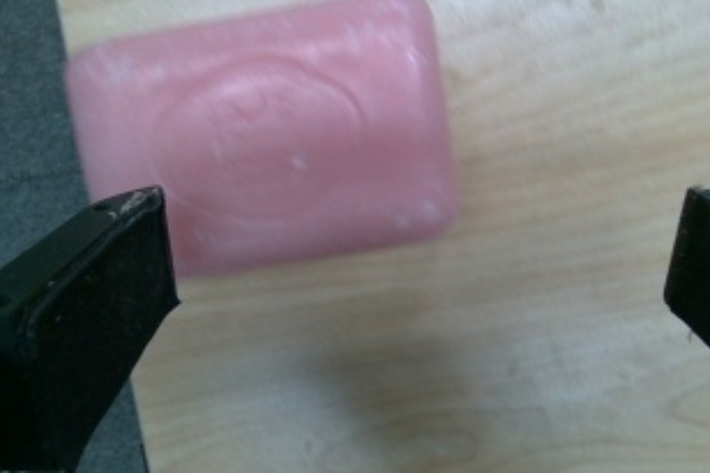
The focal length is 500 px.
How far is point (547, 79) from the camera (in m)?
0.126
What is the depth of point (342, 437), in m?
0.138
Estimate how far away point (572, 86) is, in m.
0.126
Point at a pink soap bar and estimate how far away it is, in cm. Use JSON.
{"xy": [270, 111], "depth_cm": 10.5}
